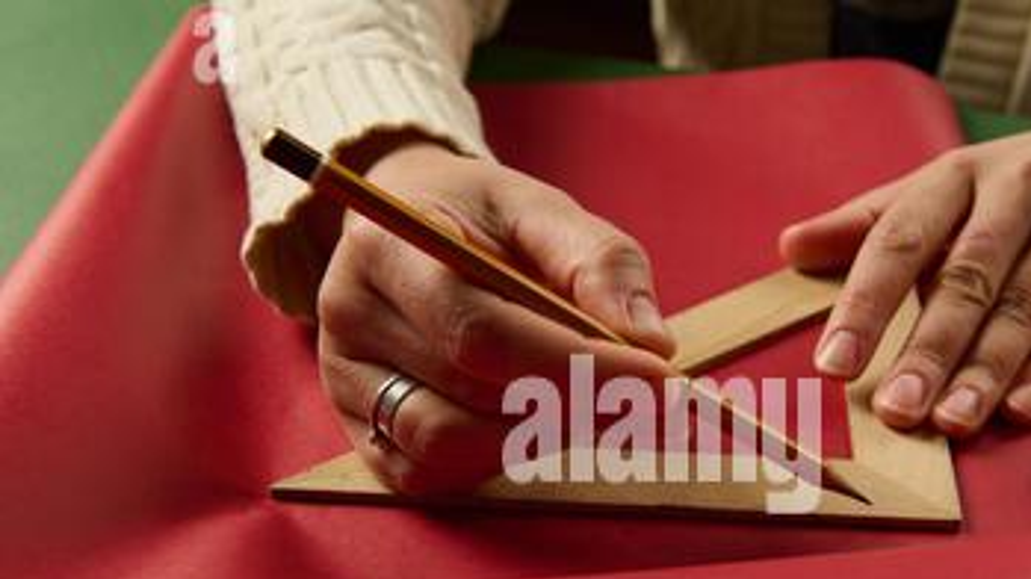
what length is the wooden pencil @ 512,288
A: 5 centimeters B: 17 centimeters C: 9 centimeters D: 2 centimeters
B

Identify the one closer to the camera: the wooden triangular ruler @ 704,347 or the wooden pencil @ 512,288.
A: the wooden pencil B: the wooden triangular ruler
A

